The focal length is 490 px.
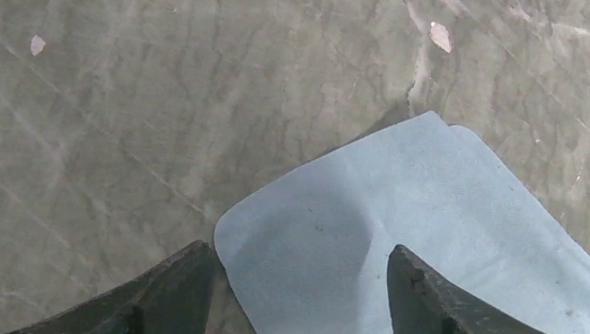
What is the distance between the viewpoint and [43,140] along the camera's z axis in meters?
0.148

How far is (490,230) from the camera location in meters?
0.175

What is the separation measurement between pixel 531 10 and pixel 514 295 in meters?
0.110

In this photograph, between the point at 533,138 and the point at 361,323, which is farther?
the point at 533,138

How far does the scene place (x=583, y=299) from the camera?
7.10 inches

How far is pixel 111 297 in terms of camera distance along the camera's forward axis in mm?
98

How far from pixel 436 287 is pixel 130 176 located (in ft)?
0.319

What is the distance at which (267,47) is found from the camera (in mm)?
165

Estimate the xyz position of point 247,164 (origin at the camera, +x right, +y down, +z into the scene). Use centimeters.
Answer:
(-1.5, -0.1, 16.0)

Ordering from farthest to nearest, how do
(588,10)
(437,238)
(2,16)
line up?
1. (588,10)
2. (437,238)
3. (2,16)

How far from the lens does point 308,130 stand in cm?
16.5

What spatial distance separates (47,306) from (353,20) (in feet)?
0.439

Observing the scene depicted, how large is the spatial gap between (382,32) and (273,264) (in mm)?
90

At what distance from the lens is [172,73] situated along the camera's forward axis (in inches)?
6.21

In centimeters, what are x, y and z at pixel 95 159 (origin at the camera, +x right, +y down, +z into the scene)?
(-6.0, -0.2, 15.0)

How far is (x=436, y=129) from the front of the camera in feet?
0.572

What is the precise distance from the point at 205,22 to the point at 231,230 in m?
0.068

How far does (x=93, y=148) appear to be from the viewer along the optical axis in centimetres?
15.1

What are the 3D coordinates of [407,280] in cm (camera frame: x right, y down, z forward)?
(2.6, 2.7, 11.2)

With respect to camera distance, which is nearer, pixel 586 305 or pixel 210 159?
pixel 210 159

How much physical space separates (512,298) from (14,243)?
0.167 metres

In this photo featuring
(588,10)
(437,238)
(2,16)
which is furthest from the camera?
(588,10)

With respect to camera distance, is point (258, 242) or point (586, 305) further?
point (586, 305)
